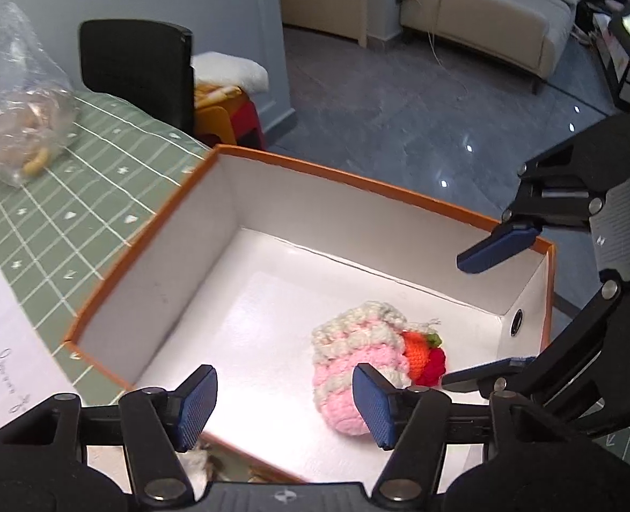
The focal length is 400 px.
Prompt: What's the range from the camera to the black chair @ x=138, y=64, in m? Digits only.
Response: 0.58

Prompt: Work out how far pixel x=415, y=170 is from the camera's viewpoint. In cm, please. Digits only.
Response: 156

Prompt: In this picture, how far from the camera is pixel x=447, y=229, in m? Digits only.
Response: 0.31

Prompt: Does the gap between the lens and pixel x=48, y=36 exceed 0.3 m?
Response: yes

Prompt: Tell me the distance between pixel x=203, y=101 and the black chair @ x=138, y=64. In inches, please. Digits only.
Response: 11

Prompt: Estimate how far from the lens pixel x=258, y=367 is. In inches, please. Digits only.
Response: 13

